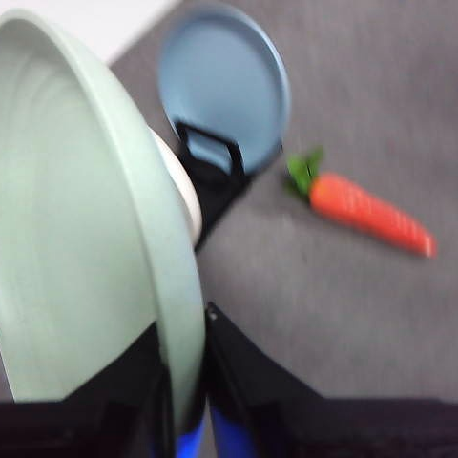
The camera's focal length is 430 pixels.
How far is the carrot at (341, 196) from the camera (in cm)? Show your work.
Actual size ≈ 16.8 cm
Edges: (289, 157), (413, 251)
Size in the image = sqrt((413 - 289)^2 + (251 - 157)^2) = 156 px
Distance = focal length * actual size / size in the image = 430 * 16.8 / 156 = 46.3 cm
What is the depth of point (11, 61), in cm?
17.9
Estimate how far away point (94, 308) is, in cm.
19.3
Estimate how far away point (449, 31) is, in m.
0.606
